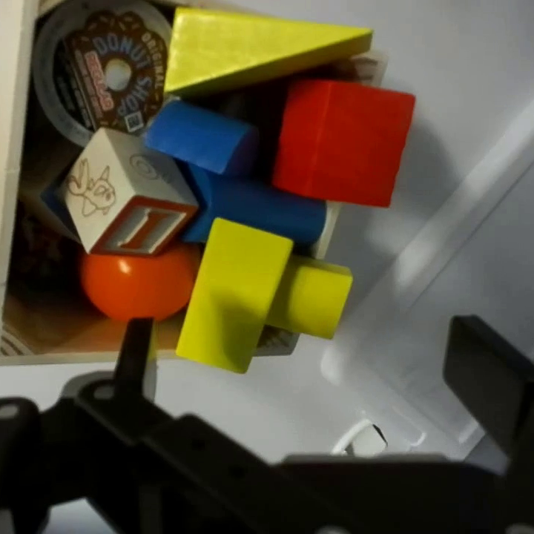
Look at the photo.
**Question:** If the red cube at 346,141 were pushed straight toward the yellow wedge at 254,52, which way would it move from the camera's view, right or left?
[a] left [b] right
**Answer:** a

**Question:** When swapping the red cube at 346,141 and the yellow block at 235,297, which object travels toward the right of the frame: the yellow block at 235,297 or the red cube at 346,141?
[a] the yellow block [b] the red cube
**Answer:** a

**Question:** Would a robot be mistaken if it reported that the orange ball at 139,285 appears left of the yellow wedge at 254,52 in the camera image?
[a] yes [b] no
**Answer:** b

**Question:** Asked which side of the yellow block at 235,297 the lettered block at 131,194 is on, which answer would be the truth, left or right?
[a] right [b] left
**Answer:** b

